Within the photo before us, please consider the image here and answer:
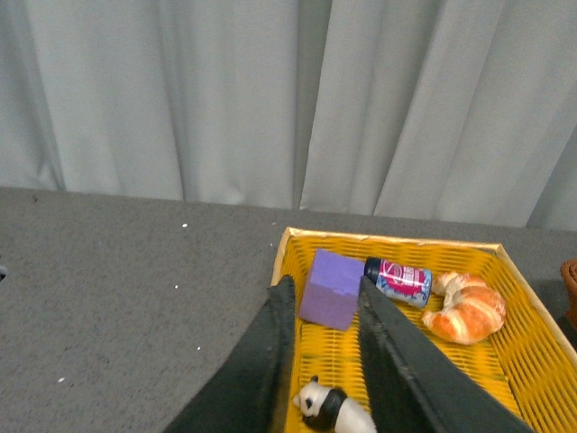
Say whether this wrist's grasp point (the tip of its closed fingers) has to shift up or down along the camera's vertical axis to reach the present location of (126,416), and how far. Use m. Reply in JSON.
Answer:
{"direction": "down", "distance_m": 0.161}

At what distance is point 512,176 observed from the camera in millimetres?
567

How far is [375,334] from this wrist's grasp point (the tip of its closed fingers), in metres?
0.02

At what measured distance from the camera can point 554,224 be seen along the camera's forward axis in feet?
2.10

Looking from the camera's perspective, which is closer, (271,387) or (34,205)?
(271,387)

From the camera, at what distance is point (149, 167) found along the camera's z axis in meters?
0.58

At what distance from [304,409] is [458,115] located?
16.73 inches

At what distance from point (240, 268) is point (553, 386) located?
36.5 cm

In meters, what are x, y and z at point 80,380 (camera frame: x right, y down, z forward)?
(-0.206, 0.157, 0.354)

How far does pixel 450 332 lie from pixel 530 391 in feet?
0.29

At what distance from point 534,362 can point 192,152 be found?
519 millimetres

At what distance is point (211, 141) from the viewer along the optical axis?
555 millimetres

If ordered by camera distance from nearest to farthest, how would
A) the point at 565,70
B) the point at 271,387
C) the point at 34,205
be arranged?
the point at 271,387
the point at 565,70
the point at 34,205

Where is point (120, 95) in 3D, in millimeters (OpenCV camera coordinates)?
(-238, -180, 508)

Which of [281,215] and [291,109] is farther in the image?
[281,215]

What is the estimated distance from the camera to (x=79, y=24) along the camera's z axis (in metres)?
0.46

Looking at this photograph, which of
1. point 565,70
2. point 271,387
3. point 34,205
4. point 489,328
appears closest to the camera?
point 271,387

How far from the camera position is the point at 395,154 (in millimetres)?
531

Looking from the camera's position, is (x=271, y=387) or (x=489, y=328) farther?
(x=489, y=328)

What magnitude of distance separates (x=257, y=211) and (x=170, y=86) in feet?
0.76

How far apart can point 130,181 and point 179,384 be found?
36.6 centimetres

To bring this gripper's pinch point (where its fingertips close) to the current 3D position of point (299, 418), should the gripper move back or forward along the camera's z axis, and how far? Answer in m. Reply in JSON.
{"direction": "forward", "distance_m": 0.222}

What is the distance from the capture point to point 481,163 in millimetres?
558

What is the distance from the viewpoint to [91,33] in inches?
18.26

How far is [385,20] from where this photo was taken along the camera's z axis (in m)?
0.44

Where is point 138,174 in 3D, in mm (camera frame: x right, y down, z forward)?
(-244, -77, 586)

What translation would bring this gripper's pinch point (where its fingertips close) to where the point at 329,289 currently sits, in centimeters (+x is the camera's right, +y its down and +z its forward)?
(3.3, 5.2, 27.3)
